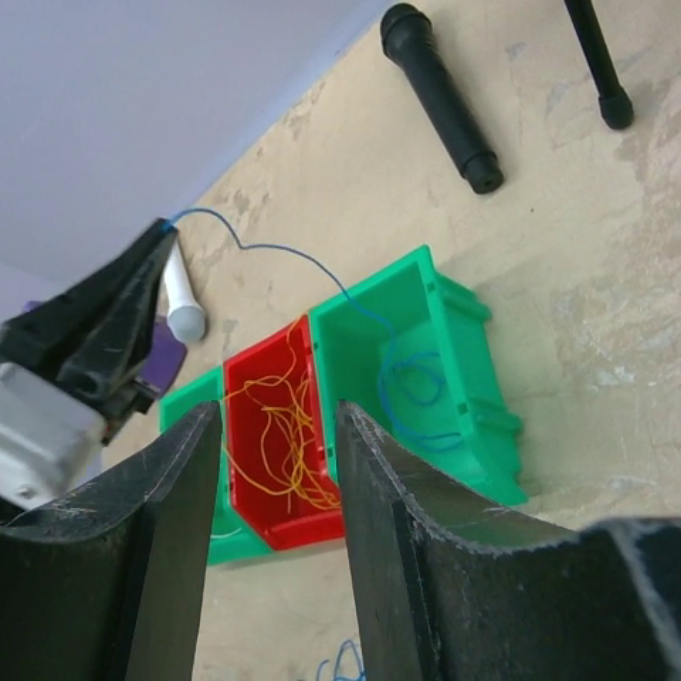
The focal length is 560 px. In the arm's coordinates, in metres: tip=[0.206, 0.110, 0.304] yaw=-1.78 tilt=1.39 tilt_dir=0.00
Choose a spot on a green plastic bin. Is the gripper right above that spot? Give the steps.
Green plastic bin: at (436, 315)
Spot straight below the gripper: (658, 510)
Gap right in the picture ~ -0.076 m
Gap up in the picture ~ 0.128 m
Picture right, in the arm's axes = (cos(yaw), sin(yaw)) = (cos(-1.78), sin(-1.78)) = (-0.208, -0.978)
Picture up, in the arm's axes = (-sin(yaw), cos(yaw)) = (0.978, -0.208)
Move = gap right * picture right + gap up * picture up = -0.076 * (-0.208, -0.978) + 0.128 * (0.978, -0.208) = (0.141, 0.048) m
Goal = tip + move = (0.206, 0.110) + (0.141, 0.048) = (0.347, 0.158) m
Length of the move = sqrt(0.141**2 + 0.048**2) = 0.149 m
Lined up (within 0.02 m)? 0.149 >= 0.02, so no
